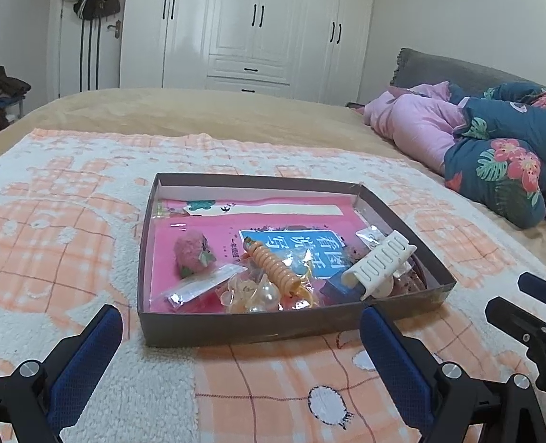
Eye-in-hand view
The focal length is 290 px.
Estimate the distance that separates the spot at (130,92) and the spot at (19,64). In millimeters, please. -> 1747 millimeters.
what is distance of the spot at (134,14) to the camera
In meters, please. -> 1.841 meters.
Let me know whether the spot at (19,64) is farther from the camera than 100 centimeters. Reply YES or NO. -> YES.
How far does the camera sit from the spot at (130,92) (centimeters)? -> 122.1 centimeters.
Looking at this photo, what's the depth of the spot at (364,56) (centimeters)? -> 262.0 centimeters.
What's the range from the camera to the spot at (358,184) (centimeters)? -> 43.4 centimeters.
